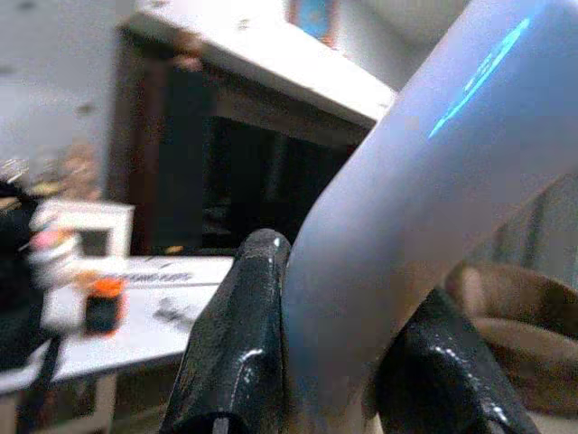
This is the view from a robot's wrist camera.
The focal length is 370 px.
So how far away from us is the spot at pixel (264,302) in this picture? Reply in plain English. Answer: The distance between the lens and the spot at pixel (264,302) is 0.063 m.
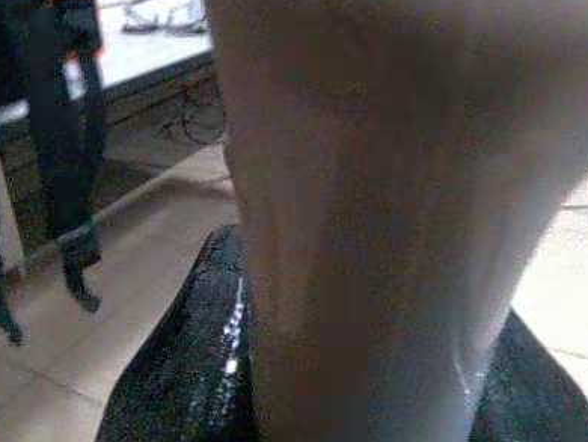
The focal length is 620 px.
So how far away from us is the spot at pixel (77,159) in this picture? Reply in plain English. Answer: The distance between the lens and the spot at pixel (77,159) is 0.435 m.
